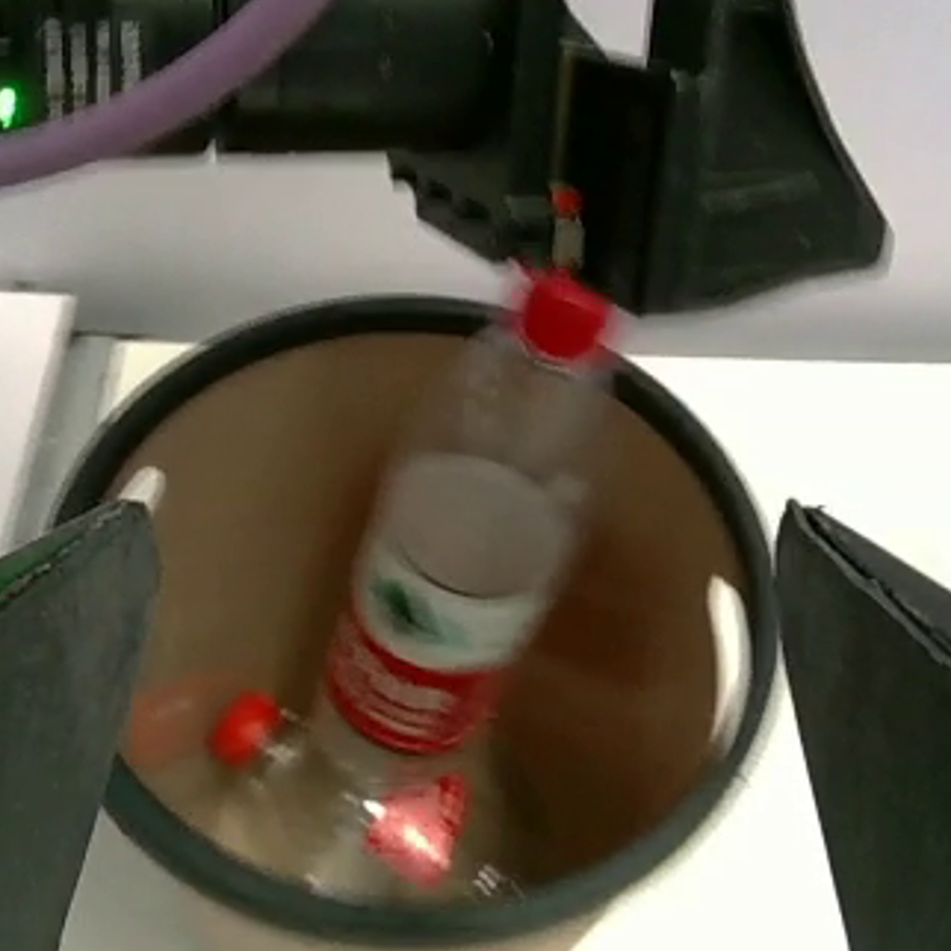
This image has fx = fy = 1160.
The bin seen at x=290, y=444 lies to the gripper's left.
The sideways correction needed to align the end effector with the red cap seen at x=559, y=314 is 0.016 meters to the right.
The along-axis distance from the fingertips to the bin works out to 0.132 meters.
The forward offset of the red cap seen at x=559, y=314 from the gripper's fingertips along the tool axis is 0.102 meters.
